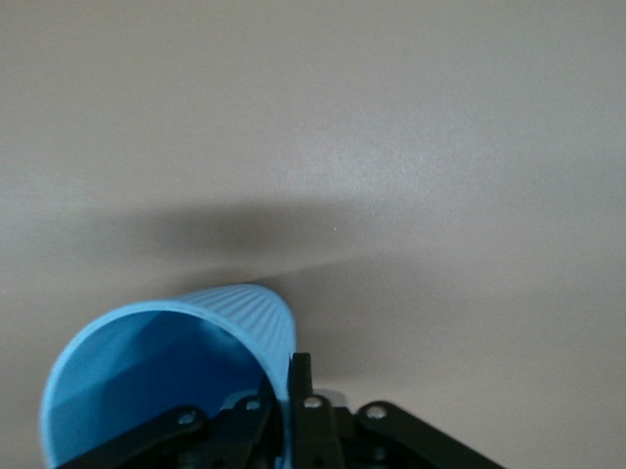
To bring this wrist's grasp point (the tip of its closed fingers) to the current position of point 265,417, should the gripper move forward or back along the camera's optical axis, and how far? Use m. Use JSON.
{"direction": "back", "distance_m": 0.052}

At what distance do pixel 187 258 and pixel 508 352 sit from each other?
203mm

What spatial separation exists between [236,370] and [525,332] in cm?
17.7

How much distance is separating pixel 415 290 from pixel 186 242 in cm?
13.9

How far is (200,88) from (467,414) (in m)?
0.254

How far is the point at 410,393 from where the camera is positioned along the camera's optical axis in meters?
0.233

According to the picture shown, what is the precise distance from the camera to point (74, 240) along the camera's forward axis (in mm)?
224

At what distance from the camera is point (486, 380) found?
0.762 ft

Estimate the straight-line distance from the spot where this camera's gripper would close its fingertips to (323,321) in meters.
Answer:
0.067

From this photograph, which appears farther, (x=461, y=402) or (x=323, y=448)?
(x=461, y=402)

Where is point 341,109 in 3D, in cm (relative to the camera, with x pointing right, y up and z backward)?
(1.5, 7.2, -21.6)

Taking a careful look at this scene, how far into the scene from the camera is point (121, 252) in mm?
224

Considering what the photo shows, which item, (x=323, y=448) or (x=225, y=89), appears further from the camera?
(x=225, y=89)

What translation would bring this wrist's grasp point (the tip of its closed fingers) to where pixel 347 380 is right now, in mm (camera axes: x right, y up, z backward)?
(31, -29, -69)

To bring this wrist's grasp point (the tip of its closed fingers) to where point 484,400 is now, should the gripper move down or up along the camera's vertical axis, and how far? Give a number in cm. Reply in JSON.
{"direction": "down", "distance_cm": 4.2}

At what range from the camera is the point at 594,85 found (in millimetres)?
214

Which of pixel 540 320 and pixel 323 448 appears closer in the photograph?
pixel 323 448

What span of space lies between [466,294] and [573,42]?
0.510 ft

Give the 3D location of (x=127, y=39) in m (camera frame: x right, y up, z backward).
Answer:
(-0.106, 0.111, -0.212)

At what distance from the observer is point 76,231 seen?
223 millimetres

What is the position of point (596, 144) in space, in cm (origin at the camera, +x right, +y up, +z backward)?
(16.3, 5.3, -21.7)

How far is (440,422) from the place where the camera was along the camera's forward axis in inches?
9.28

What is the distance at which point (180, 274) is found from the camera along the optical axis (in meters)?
0.226

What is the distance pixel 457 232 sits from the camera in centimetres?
22.3

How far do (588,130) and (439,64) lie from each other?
0.094 m
